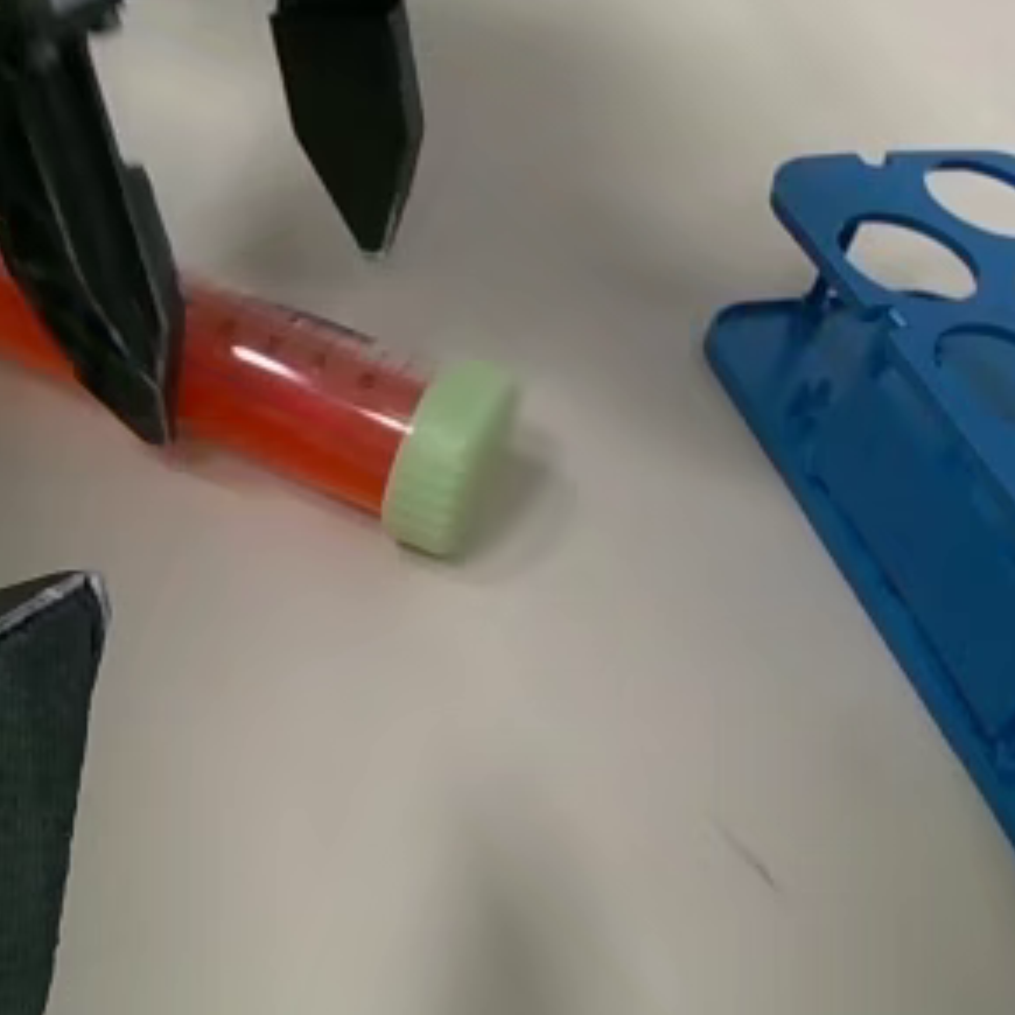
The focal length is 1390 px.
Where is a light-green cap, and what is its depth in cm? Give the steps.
Location: (453, 449)
Opposite edges: (414, 548), (485, 365)
Apparent span = √((485 − 414)² + (548 − 365)²) = 196 px
True span ≈ 3.3 cm
Distance = focal length × true span ÷ apparent span = 1390 × 3.3 ÷ 196 = 23.4 cm
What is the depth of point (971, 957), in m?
0.208
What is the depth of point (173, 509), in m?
0.236
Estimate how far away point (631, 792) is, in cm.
21.6
